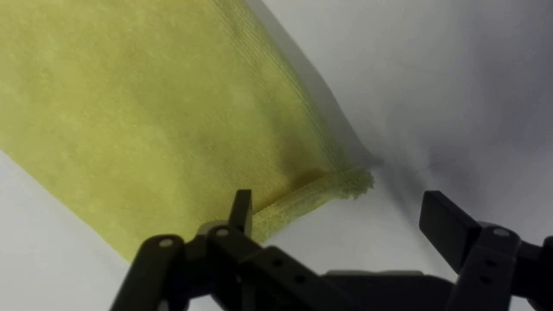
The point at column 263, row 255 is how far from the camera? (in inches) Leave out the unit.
3.7
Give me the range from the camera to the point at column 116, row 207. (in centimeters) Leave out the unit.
22.0
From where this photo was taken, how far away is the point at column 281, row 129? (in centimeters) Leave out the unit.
18.8
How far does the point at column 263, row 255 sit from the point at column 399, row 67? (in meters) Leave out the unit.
0.129
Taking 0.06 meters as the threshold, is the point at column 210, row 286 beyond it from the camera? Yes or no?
Yes.
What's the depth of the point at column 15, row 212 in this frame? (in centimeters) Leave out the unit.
23.2
